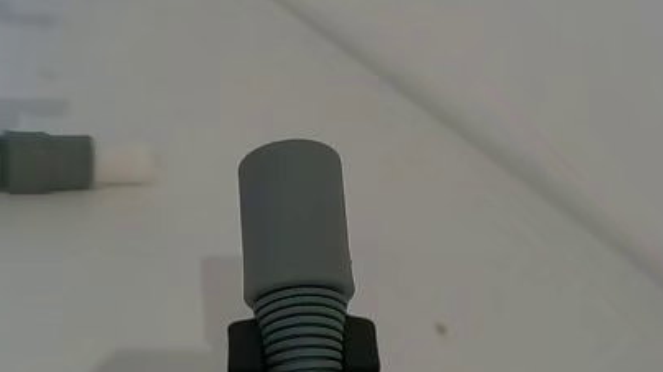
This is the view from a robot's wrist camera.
<question>the depth at the wide smooth collar near (293, 219)?
A. 16.8 cm B. 7.8 cm</question>
<answer>A. 16.8 cm</answer>
<question>Not the length, the width: how wide is the wide smooth collar near (293, 219)?
A. 1.7 cm B. 2.8 cm</question>
<answer>B. 2.8 cm</answer>
